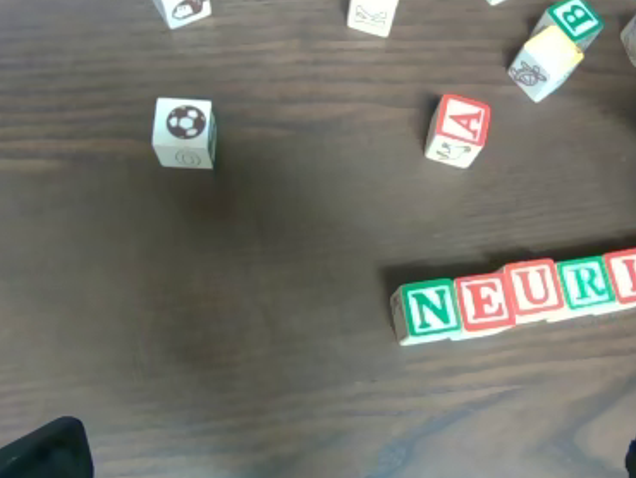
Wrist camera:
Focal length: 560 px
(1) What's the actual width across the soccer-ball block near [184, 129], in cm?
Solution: 3.4
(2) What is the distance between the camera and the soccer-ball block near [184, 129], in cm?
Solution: 30.8
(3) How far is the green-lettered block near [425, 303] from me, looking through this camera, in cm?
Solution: 29.7
